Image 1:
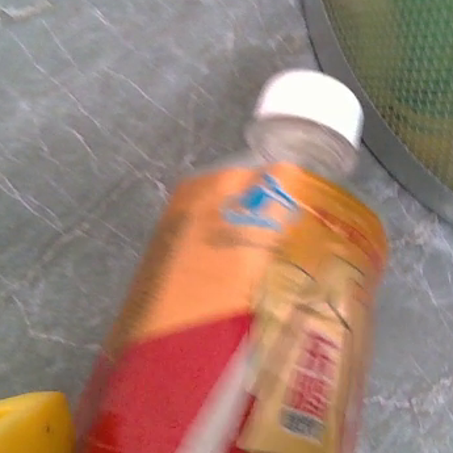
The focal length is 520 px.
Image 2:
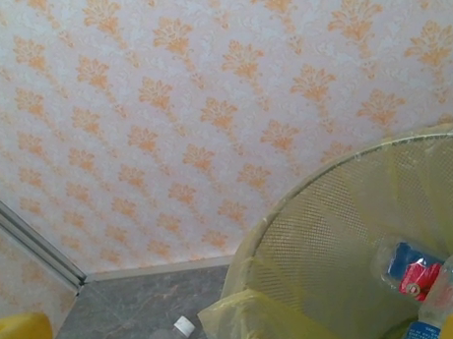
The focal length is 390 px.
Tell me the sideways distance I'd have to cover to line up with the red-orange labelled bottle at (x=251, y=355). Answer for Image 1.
0.9 cm to the left

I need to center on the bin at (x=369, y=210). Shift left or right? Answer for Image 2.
right

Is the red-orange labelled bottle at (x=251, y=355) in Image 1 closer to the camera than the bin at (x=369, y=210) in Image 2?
yep

